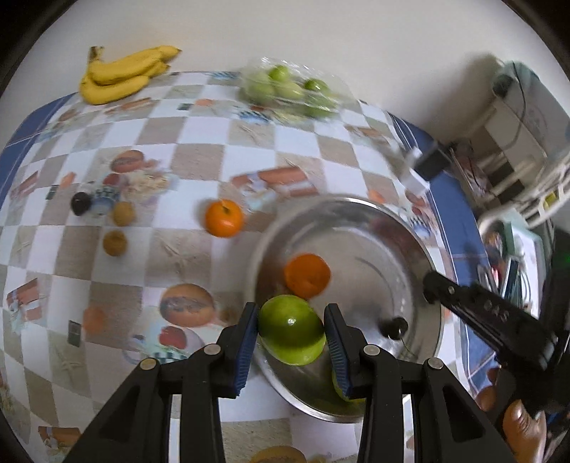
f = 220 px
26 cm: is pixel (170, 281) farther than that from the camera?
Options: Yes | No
No
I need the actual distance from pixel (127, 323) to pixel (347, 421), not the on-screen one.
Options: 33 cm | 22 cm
22 cm
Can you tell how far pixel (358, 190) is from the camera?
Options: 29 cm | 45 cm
29 cm
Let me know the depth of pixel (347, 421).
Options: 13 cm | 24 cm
13 cm
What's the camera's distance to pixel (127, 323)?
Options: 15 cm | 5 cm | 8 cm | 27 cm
15 cm
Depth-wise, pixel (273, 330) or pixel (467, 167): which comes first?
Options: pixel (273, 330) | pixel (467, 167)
pixel (273, 330)
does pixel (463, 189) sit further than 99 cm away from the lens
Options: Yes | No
No
